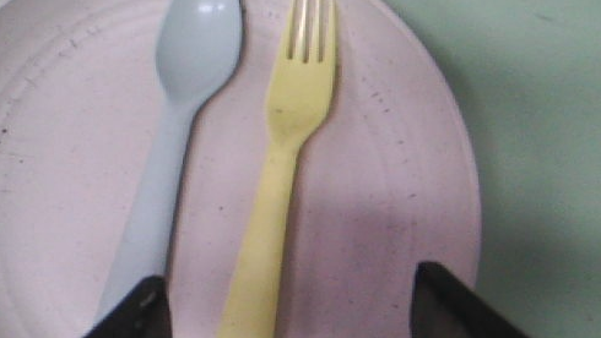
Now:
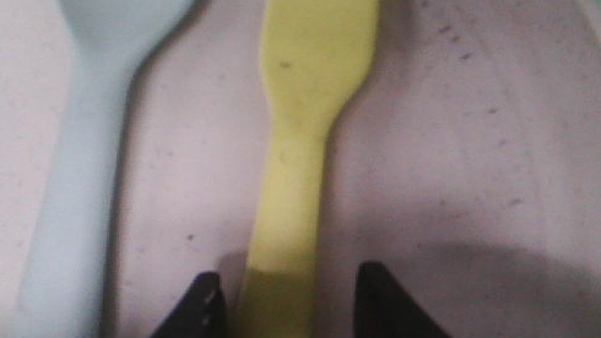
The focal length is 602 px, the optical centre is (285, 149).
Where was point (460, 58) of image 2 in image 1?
[382, 111]
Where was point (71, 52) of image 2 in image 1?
[160, 99]
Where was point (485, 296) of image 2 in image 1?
[393, 251]
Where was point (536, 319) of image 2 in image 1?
[418, 261]
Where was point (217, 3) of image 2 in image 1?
[244, 75]
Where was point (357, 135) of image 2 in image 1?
[322, 154]
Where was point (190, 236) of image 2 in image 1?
[221, 208]
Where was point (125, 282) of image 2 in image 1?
[182, 231]
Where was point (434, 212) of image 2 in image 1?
[366, 201]
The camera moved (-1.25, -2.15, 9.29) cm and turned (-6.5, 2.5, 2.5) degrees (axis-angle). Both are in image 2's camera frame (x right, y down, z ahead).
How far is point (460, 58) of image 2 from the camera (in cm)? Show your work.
Match in image 1: (382, 111)
Lens distortion: small
Without the rotation = (382, 111) rotated by (6.5, -2.5, -2.5) degrees = (353, 38)
Disparity in x = 353 - 460 = -107 px
Pixels from centre = 353 - 285 = 68 px
Depth = (focal length * move right - pixels from centre * move ahead) / disparity = (602 * (-1.25) - 68 * 9.29) / (-107) = (-752.5 - 631.72) / (-107) = -1384.22 / (-107) = 12.9 cm
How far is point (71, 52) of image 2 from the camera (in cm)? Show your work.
Match in image 1: (160, 99)
Lens distortion: small
Without the rotation = (160, 99) rotated by (6.5, -2.5, -2.5) degrees = (126, 35)
Disparity in x = 126 - 71 = 55 px
Pixels from centre = 126 - 285 = -159 px
Depth = (focal length * move right - pixels from centre * move ahead) / disparity = (602 * (-1.25) - (-159) * 9.29) / 55 = (-752.5 - (-1477.11)) / 55 = 724.61 / 55 = 13.2 cm
